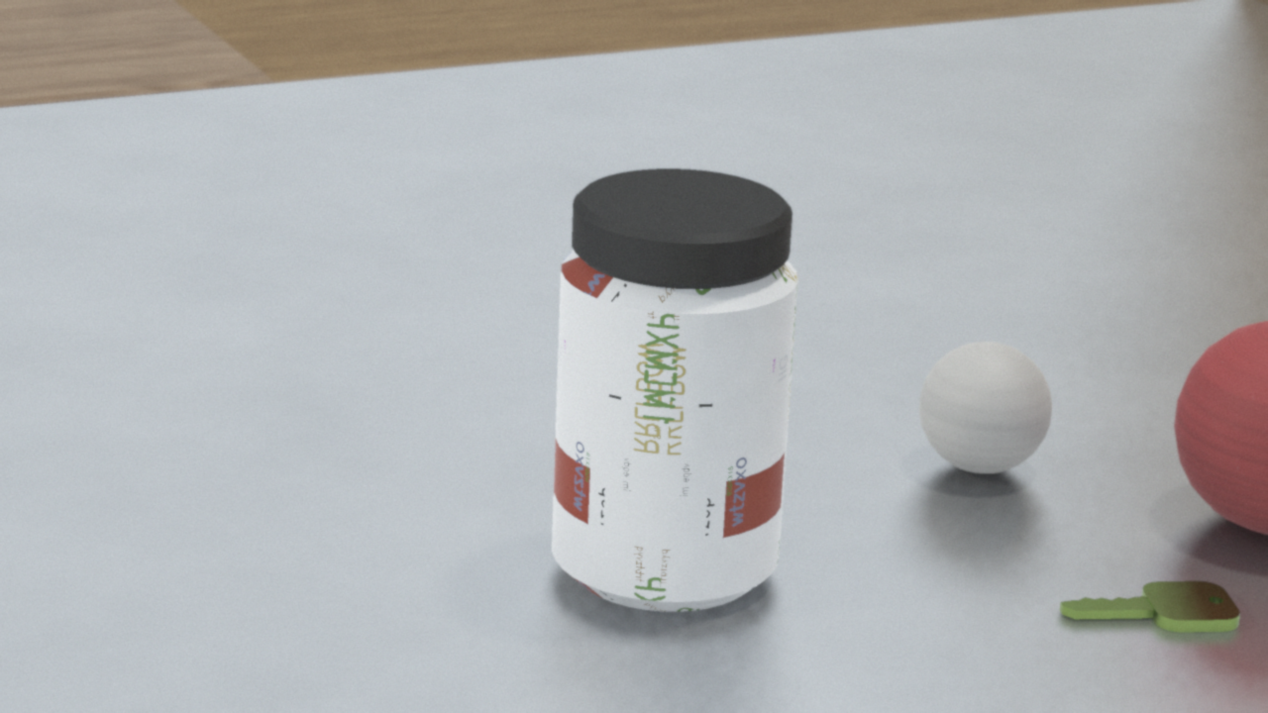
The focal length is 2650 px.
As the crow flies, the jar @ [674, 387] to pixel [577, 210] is 0.053 metres.
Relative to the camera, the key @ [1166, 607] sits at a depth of 0.717 metres.
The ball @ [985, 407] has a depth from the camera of 0.780 metres.
